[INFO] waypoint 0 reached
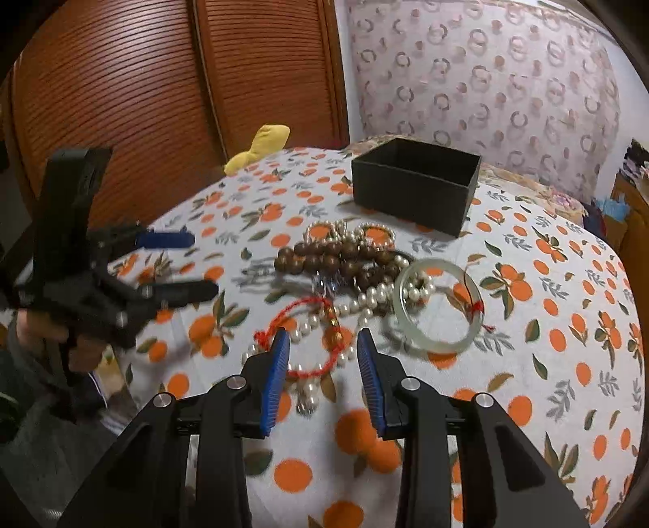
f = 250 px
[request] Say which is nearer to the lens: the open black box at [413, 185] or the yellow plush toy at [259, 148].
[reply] It's the open black box.
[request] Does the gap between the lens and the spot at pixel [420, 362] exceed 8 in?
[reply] no
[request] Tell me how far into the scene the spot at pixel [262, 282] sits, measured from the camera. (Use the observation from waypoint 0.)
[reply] Estimated at 8.4 in.
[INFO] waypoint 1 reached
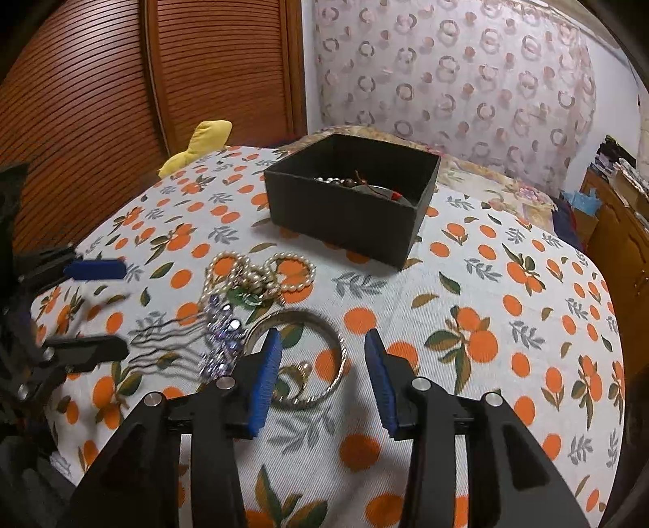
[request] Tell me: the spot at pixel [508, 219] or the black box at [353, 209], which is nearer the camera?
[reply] It looks like the black box at [353, 209] is nearer.
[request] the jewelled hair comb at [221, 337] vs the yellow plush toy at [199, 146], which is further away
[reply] The yellow plush toy.
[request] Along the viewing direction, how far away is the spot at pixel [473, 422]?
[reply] The camera is 2.4 in from the spot at pixel [473, 422].
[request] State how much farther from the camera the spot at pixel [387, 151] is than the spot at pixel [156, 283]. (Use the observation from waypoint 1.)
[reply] The gap is 2.3 in.
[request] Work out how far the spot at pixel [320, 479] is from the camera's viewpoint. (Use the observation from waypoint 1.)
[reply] Roughly 3.7 in from the viewpoint.
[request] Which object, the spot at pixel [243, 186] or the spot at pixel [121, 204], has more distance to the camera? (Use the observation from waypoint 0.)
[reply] That would be the spot at pixel [121, 204].
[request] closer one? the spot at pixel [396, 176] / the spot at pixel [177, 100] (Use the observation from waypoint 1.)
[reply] Going with the spot at pixel [396, 176].
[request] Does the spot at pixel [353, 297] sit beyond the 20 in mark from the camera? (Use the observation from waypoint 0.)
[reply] no
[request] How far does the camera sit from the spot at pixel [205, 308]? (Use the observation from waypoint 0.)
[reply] Roughly 7.8 in from the viewpoint.
